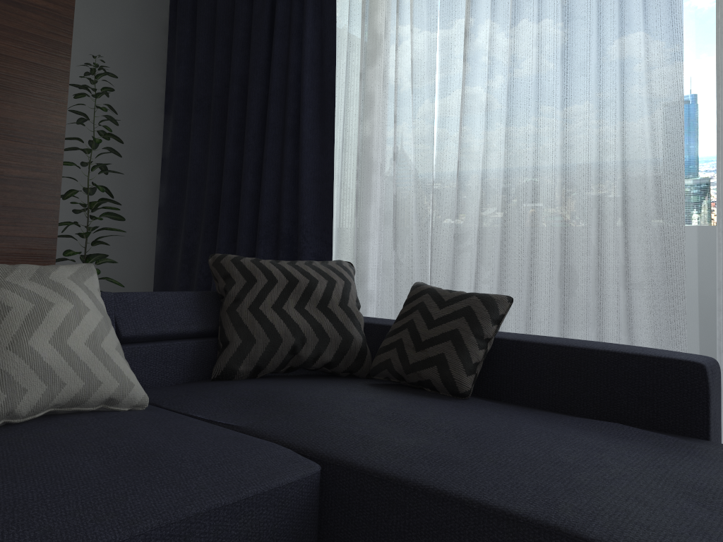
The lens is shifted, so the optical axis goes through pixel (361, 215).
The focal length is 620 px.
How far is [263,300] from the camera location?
222 cm

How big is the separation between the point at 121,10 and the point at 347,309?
2.97m

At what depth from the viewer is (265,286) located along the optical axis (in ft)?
7.39

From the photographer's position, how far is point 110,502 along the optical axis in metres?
1.06

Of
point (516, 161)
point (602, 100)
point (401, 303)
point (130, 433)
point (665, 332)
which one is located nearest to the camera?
point (130, 433)

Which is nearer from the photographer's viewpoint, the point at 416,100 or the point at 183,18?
the point at 416,100

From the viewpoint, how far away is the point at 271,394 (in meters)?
1.83

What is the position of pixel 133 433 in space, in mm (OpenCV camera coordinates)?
(-517, 496, 1416)

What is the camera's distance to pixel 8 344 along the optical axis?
1.46 meters

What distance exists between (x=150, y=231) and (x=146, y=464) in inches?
128

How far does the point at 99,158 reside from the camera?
159 inches

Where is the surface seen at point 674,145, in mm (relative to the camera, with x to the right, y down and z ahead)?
(1189, -264, 2367)

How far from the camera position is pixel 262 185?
3.63 metres

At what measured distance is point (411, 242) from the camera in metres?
3.12

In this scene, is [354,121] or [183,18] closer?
[354,121]

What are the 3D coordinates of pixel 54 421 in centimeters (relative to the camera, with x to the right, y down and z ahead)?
(-72, 49, 147)

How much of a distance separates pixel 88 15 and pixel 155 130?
831 mm

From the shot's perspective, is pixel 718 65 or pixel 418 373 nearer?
pixel 418 373

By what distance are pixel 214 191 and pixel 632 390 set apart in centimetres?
285

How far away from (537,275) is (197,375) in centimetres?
144

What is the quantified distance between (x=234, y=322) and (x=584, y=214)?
1.48 meters

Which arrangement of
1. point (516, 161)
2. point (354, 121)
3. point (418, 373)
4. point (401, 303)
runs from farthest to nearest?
point (354, 121)
point (401, 303)
point (516, 161)
point (418, 373)

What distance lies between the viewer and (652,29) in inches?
96.4
